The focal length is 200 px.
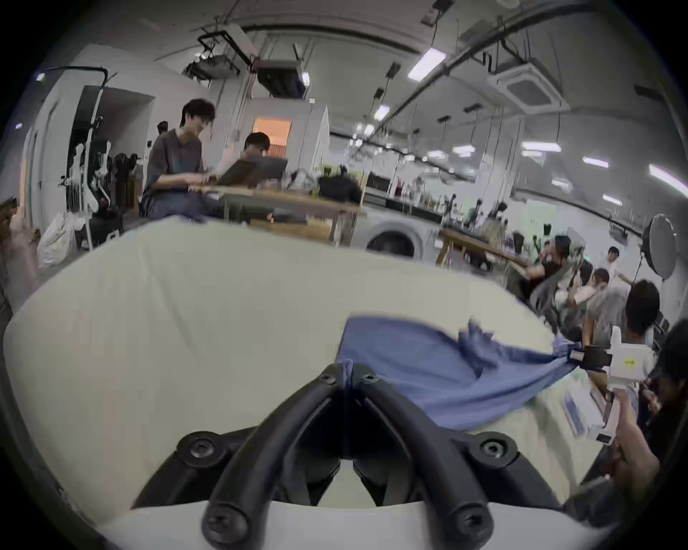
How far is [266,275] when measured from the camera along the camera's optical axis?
542 millimetres

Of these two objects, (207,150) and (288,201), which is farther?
(207,150)

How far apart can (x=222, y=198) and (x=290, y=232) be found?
0.546m

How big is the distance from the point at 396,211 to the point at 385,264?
48.6 cm

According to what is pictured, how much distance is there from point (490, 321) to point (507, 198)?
6.975 metres

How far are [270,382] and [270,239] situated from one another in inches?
27.01

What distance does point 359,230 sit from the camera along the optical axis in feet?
4.071

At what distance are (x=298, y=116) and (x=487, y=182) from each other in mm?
5953

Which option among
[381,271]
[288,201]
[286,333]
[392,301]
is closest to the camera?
[286,333]

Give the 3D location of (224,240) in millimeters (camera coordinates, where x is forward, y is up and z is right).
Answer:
(695, 136, -463)

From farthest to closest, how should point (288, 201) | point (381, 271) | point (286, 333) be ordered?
point (288, 201) > point (381, 271) > point (286, 333)

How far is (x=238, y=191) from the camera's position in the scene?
929 millimetres

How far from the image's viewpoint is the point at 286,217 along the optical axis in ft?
5.593

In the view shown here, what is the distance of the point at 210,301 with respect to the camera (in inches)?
14.81

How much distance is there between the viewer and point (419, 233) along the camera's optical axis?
1.274 m

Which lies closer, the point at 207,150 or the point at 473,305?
the point at 473,305

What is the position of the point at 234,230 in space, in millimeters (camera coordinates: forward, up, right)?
(831, 207, -499)

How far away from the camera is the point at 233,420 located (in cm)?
19.1

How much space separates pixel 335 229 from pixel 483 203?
6.133 meters

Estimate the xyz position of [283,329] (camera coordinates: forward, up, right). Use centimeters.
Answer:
(37.1, -10.3, -11.7)

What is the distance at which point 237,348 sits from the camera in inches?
11.70

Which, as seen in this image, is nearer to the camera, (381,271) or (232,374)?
(232,374)

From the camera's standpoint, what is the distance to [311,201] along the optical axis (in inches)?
40.09
